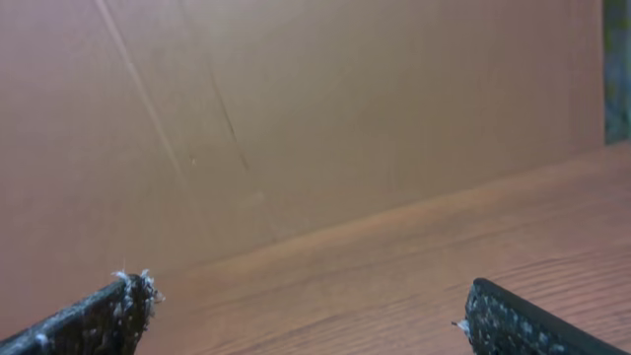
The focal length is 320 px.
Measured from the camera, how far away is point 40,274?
28.92 inches

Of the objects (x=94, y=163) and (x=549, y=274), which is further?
(x=94, y=163)

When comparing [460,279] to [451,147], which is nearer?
[460,279]

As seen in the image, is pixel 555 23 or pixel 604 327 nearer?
pixel 604 327

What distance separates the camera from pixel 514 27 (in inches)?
21.57

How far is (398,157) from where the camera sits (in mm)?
623

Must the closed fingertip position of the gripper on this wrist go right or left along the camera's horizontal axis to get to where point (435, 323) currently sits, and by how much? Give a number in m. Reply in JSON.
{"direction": "right", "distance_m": 0.138}

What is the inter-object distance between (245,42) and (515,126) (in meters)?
0.523

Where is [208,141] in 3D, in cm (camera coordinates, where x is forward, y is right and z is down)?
(62.7, -20.4, -6.8)

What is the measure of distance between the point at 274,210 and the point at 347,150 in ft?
0.640

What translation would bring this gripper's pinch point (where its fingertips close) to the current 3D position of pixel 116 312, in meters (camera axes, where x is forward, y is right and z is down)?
(-0.018, -0.047, -0.002)

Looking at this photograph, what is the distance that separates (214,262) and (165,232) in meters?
0.126

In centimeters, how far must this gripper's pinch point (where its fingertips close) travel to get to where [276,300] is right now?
43.3

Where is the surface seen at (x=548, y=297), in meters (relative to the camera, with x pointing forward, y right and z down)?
(0.339, 0.253, 0.130)

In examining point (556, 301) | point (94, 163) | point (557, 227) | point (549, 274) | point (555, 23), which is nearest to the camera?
point (556, 301)

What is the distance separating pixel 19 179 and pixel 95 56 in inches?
12.73

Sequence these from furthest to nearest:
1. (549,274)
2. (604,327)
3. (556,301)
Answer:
(549,274), (556,301), (604,327)

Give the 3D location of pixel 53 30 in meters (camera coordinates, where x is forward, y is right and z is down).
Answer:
(0.574, -0.469, -0.264)

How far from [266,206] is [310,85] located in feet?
0.848

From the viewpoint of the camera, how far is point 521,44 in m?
0.556

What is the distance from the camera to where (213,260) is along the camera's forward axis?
2.293 feet

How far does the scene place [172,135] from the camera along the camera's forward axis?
2.054ft

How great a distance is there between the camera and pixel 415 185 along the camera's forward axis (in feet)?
2.098

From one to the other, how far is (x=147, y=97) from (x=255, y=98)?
8.19 inches

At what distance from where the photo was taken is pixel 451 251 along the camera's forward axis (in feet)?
1.511

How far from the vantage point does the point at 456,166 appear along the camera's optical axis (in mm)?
625

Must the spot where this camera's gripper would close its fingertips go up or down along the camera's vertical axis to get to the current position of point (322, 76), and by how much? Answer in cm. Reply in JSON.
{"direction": "up", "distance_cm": 21.6}
